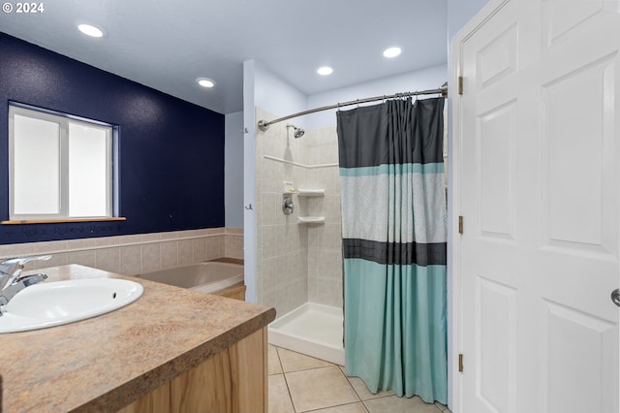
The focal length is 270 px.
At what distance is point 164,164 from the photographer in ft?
9.48

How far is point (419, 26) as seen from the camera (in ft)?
6.30

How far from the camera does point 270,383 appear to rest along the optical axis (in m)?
1.85

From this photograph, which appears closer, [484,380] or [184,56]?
[484,380]

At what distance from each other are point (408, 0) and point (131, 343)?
2.14 meters

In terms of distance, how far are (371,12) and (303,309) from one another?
2.69 metres

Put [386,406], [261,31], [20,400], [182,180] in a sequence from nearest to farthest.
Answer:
[20,400]
[386,406]
[261,31]
[182,180]

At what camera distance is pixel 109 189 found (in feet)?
8.36

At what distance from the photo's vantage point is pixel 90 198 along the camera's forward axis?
2.46 metres

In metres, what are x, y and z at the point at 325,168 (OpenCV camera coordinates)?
(0.16, -0.42, 2.99)

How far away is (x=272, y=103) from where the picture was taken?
257 centimetres

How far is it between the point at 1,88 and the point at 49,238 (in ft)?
3.52

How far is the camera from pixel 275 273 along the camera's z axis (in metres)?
2.59

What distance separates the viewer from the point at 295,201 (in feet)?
9.25

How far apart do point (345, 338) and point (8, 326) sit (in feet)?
5.70

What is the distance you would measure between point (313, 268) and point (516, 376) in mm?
2111

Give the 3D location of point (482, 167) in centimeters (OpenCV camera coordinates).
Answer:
(81, -18, 129)

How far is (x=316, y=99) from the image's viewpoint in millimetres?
3080

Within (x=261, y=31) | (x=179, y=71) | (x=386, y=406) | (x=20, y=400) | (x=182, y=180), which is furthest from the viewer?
(x=182, y=180)

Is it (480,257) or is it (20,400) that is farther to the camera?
(480,257)

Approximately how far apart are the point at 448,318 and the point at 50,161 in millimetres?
3129

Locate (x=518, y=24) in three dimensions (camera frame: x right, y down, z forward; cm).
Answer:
(84, -73, 110)

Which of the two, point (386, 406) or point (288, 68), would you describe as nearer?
point (386, 406)
